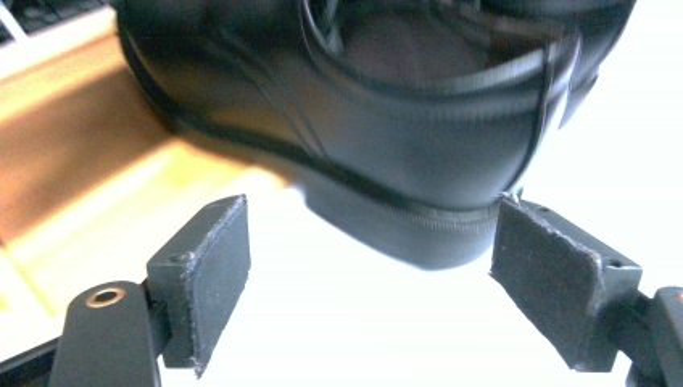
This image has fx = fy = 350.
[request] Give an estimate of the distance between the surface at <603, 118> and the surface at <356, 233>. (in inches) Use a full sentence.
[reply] Going straight from the surface at <603, 118> to the surface at <356, 233> covers 7.9 in.
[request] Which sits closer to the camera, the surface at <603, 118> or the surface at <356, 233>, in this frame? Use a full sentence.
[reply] In the depth comparison of the surface at <603, 118> and the surface at <356, 233>, the closer one is the surface at <356, 233>.
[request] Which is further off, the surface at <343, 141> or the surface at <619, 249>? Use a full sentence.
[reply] Given the surface at <343, 141> and the surface at <619, 249>, the farther one from the lens is the surface at <619, 249>.
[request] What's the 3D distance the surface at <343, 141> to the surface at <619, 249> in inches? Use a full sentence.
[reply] The vector from the surface at <343, 141> to the surface at <619, 249> has a length of 6.2 in.
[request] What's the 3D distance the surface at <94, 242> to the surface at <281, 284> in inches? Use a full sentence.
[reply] The real-world distance between the surface at <94, 242> and the surface at <281, 284> is approximately 3.8 in.
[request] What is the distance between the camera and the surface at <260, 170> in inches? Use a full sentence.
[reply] The z-distance from the camera to the surface at <260, 170> is 7.8 in.
